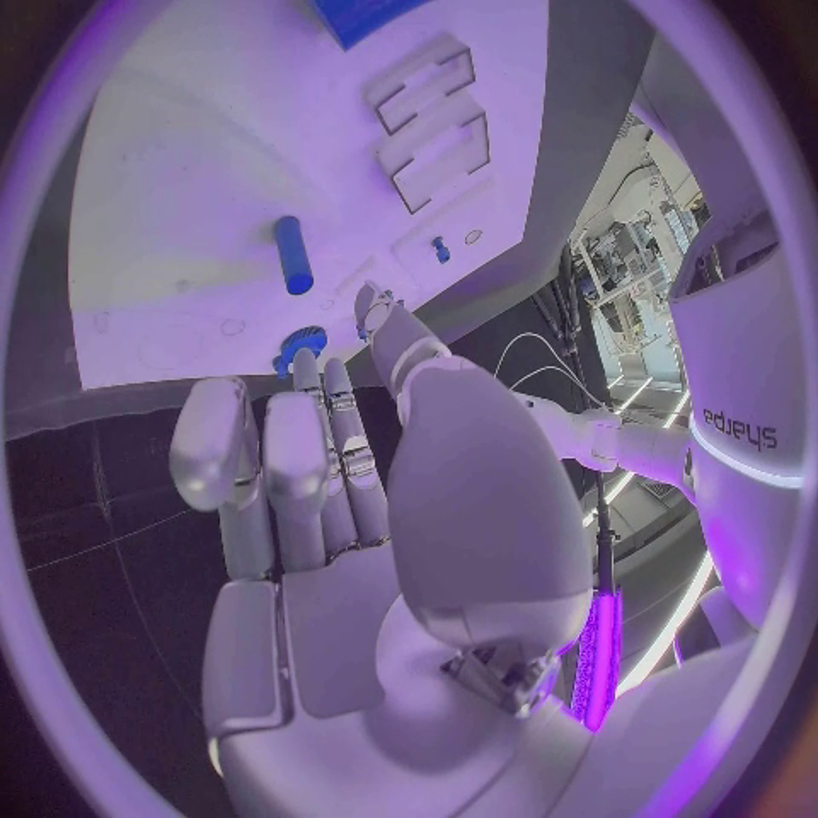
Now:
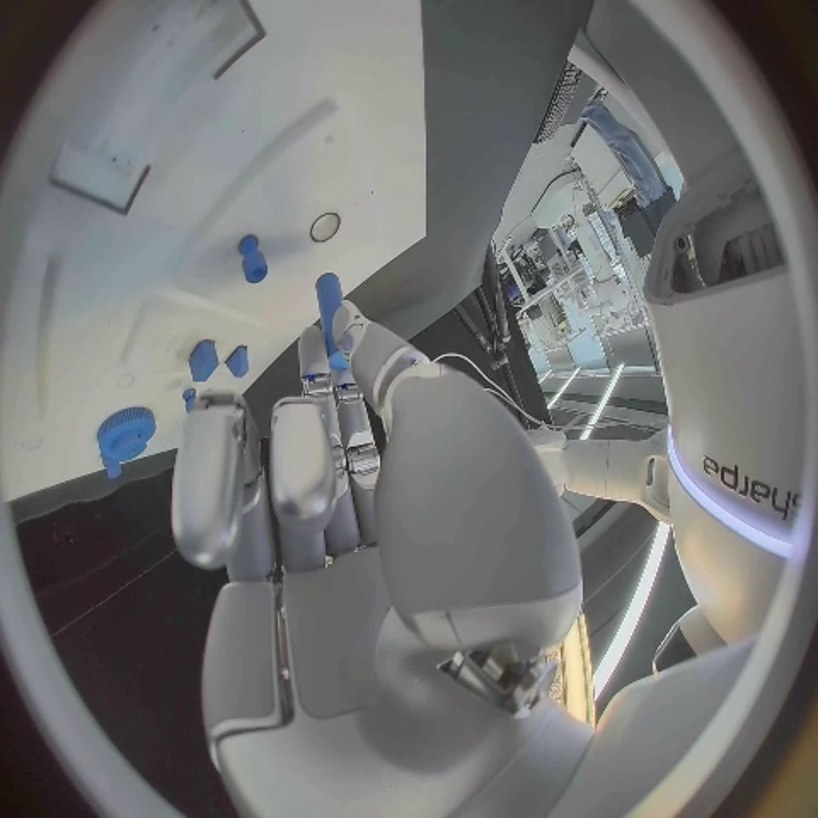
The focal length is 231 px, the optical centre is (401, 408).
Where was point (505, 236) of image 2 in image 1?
[581, 227]
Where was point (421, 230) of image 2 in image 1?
[520, 235]
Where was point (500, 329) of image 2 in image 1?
[571, 319]
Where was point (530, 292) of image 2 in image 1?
[605, 288]
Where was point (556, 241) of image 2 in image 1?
[634, 236]
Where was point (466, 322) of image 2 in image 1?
[541, 310]
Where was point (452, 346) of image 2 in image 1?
[528, 329]
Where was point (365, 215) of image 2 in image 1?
[490, 228]
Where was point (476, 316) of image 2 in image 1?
[550, 304]
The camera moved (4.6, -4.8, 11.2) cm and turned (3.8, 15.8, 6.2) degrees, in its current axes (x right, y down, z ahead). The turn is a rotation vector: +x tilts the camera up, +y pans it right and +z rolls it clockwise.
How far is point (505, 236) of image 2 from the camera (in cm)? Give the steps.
Same point in image 1: (581, 227)
Lens distortion: too large to triangulate
Depth by eye: about 242.0 cm
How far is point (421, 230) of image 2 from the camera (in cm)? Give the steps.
Same point in image 1: (520, 235)
Lens distortion: too large to triangulate
Depth by eye: about 21.2 cm
